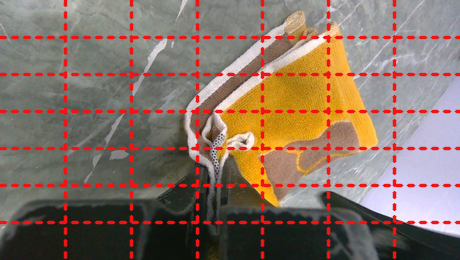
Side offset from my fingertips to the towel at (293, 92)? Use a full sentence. To be in line with the towel at (293, 92), the fingertips should slide 4.8 cm right.
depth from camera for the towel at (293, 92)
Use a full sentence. Seen from the camera, the towel at (293, 92) lies at a depth of 15.4 cm.
